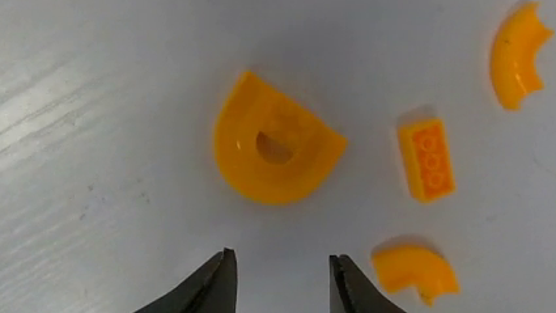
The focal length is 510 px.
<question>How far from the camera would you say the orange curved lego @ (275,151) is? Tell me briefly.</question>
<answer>The orange curved lego @ (275,151) lies at roughly 197 millimetres from the camera.</answer>
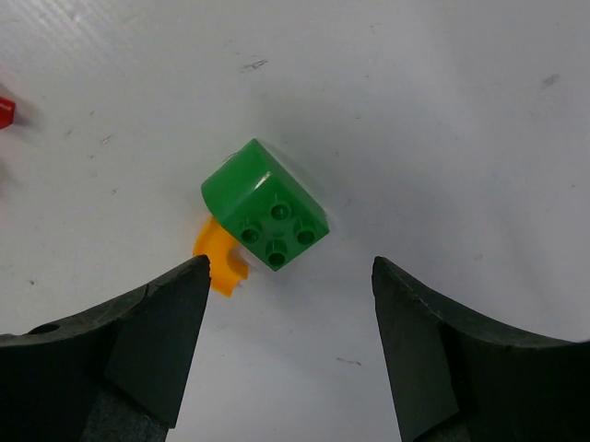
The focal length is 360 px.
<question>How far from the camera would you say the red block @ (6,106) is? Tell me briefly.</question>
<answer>The red block @ (6,106) lies at roughly 132 millimetres from the camera.</answer>
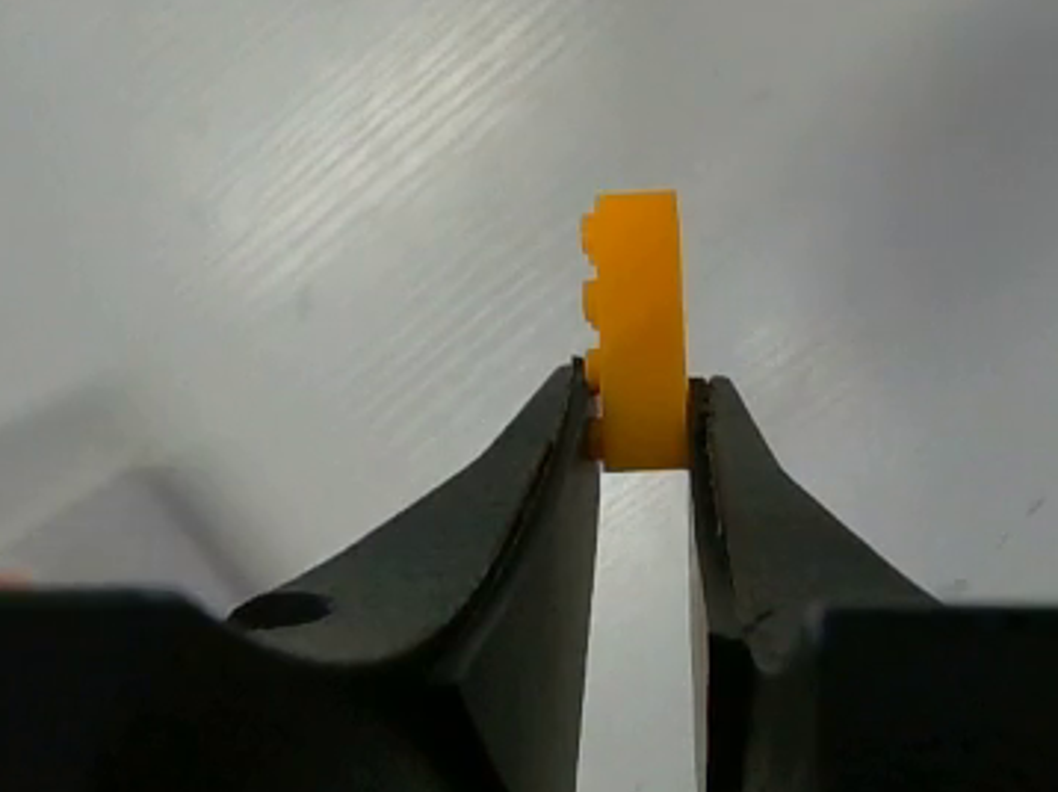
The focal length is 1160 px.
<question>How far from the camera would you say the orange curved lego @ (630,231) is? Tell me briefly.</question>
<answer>The orange curved lego @ (630,231) lies at roughly 140 millimetres from the camera.</answer>
